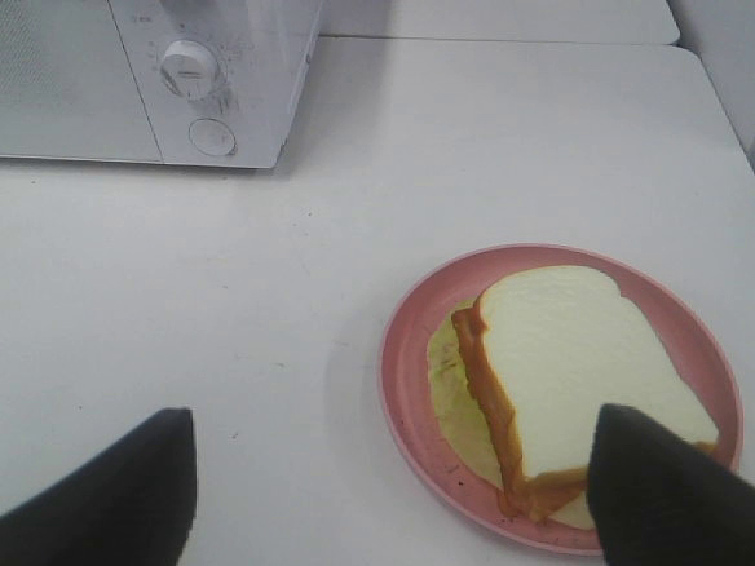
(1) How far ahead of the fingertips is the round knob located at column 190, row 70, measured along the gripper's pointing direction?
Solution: 37.5 centimeters or so.
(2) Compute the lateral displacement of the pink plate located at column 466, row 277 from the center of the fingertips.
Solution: Should be 5.7 centimeters to the right.
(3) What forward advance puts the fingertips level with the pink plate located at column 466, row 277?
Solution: Estimated 31.6 centimeters.
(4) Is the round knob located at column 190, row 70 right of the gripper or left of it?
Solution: For the round knob located at column 190, row 70, it's left.
